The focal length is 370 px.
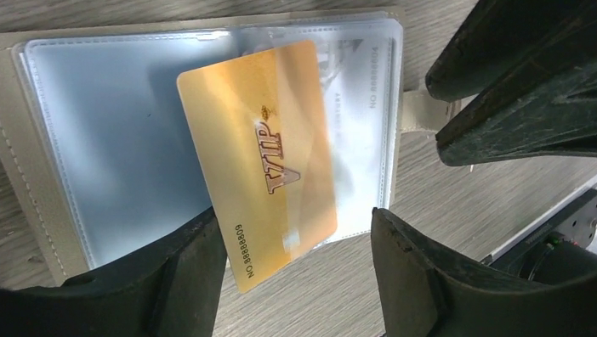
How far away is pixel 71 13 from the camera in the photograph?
0.360 feet

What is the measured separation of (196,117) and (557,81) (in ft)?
0.307

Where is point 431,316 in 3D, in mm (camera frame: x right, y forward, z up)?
(28, 77, -32)

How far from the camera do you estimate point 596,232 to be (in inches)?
15.46

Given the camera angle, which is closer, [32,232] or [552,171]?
[32,232]

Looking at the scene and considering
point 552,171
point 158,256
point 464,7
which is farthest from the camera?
point 552,171

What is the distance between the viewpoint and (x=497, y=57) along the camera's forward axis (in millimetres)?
107

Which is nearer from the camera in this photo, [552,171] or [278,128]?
[278,128]

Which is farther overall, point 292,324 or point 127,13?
point 292,324

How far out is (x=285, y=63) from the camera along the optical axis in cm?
12.5

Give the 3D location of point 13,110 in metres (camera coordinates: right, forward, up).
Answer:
(-0.086, 0.111, 0.017)

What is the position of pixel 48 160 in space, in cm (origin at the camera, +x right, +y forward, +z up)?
(-8.1, 12.0, 0.3)

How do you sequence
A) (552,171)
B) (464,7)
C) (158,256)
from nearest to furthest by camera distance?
1. (158,256)
2. (464,7)
3. (552,171)

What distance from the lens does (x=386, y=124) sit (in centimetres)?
17.3

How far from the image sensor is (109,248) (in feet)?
0.457

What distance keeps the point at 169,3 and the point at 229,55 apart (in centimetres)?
2.6

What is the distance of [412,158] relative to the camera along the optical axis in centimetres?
20.8

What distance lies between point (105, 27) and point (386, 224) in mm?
109

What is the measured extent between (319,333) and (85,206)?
152 mm

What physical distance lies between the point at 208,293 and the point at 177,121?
62mm

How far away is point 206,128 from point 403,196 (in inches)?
5.44

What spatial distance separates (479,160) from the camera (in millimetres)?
109

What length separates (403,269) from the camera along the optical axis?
3.89 inches
